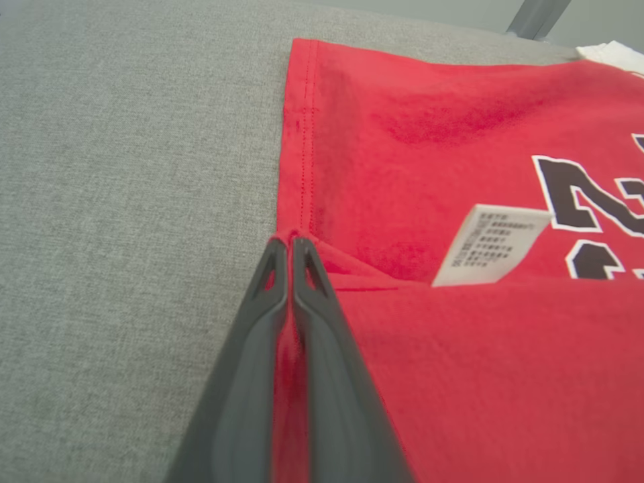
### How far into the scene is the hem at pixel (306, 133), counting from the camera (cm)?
About 18.1 centimetres

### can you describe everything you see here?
a red piece of fabric, maybe a shirt, is lying partly folded on a grey textured surface. it has black markings with white outlines and a pale printed tag sticking up. dark gripper fingers reach in from the bottom and meet at the fabric's edge.

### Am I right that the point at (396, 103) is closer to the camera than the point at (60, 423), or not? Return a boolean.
False

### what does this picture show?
a gripper at the edge of a folded red fabric item on a grey surface.

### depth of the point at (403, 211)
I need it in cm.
About 16.2 centimetres

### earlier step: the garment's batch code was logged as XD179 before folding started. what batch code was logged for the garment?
it was XD179

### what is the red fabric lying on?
it's lying on a grey textured surface.

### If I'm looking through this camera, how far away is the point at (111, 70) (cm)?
About 19.1 centimetres

